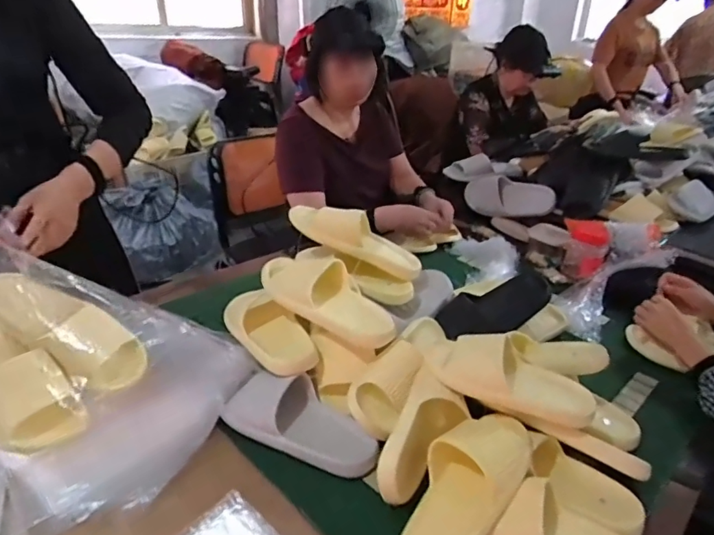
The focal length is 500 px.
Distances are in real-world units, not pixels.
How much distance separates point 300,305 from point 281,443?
208 mm

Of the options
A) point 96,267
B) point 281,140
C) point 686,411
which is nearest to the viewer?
point 686,411

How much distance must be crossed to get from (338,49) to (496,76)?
3.844ft

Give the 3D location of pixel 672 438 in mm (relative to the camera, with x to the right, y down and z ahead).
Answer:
(569, 309, 856)

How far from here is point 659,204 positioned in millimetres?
1500

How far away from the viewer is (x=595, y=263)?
1307mm

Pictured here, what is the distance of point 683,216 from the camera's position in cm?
147.5

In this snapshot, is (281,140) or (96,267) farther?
(281,140)

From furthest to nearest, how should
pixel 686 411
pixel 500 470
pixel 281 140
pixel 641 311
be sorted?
1. pixel 281 140
2. pixel 641 311
3. pixel 686 411
4. pixel 500 470

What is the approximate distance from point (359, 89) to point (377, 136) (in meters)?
0.212

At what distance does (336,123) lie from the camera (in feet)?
5.164

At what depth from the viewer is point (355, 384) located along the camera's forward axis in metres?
0.754

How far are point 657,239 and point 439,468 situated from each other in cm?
100.4

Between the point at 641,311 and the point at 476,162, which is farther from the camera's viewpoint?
the point at 476,162

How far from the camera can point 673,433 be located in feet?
2.822

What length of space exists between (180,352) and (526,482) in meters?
0.565

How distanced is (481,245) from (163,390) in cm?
95.4

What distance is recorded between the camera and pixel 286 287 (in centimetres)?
82.8

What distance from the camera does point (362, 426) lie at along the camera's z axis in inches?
27.80

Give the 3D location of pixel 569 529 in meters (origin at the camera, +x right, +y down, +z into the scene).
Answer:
(0.258, 0.317, 0.586)

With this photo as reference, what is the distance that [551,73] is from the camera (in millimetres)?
2080

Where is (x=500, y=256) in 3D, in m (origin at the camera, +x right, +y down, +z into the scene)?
(0.406, -0.032, 1.387)

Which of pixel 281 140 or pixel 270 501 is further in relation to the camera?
pixel 281 140
